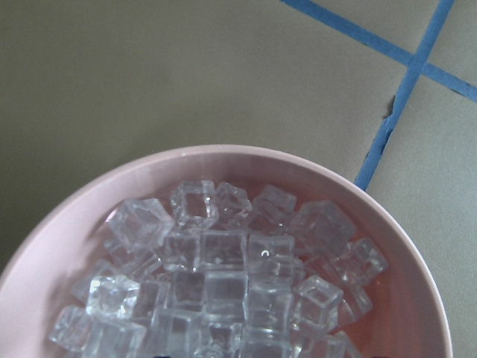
Q: Suppose the arm on whichever side of the frame is closer handles the pinkish bowl at column 406, row 326. Is that the right-side arm?
A: yes
Q: To slide the pinkish bowl at column 406, row 326 away from the centre of the photo, which side of it should I push, left or right?
A: left
